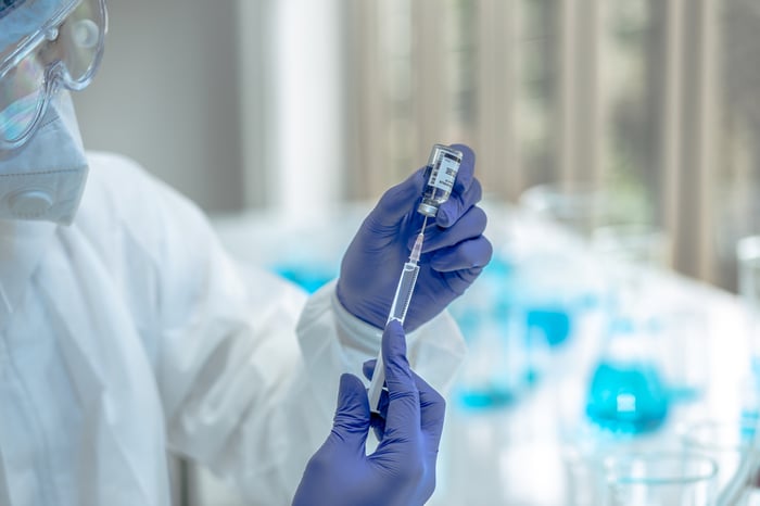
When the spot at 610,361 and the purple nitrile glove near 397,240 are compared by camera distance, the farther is the spot at 610,361.
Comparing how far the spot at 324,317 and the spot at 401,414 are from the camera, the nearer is the spot at 401,414.
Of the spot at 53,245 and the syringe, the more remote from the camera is the spot at 53,245.
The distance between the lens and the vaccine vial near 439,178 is 0.786 m.
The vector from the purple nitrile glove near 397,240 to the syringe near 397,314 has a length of 0.056 m.
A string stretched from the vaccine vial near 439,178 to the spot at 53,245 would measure 0.284 m.
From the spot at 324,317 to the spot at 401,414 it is 0.153 m.
